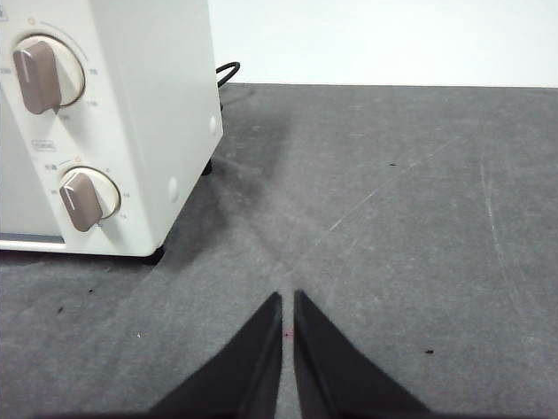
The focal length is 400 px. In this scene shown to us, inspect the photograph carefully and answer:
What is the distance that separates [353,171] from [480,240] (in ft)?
0.487

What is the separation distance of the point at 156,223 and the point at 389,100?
454 mm

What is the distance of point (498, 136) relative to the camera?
1.610 feet

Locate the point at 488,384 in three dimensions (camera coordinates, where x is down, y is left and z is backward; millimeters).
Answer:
(98, -117, -222)

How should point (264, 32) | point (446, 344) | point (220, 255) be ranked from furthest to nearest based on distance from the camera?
1. point (264, 32)
2. point (220, 255)
3. point (446, 344)

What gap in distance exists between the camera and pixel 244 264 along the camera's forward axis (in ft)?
1.018

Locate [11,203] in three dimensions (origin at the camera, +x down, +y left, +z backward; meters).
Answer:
(-0.004, 0.178, -0.270)

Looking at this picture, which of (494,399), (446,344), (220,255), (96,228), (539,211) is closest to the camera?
(494,399)

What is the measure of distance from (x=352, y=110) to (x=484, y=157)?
19.9 centimetres

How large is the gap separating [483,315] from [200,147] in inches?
10.22

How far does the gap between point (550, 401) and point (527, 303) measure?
0.073 meters

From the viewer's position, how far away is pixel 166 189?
28.5 centimetres

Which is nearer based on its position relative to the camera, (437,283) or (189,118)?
(437,283)

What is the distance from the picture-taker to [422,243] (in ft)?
1.069

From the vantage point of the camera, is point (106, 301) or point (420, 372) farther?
point (106, 301)

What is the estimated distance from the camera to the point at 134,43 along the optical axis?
23.0 cm

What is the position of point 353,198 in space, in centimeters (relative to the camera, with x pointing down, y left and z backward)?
(-1.0, -7.2, -38.4)

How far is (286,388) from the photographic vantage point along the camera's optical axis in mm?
226

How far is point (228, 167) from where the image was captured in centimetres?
44.1

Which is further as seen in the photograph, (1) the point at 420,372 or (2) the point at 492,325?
(2) the point at 492,325

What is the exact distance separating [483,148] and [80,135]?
42.5 cm

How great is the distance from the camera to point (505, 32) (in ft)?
1.949

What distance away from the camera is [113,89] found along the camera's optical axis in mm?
214
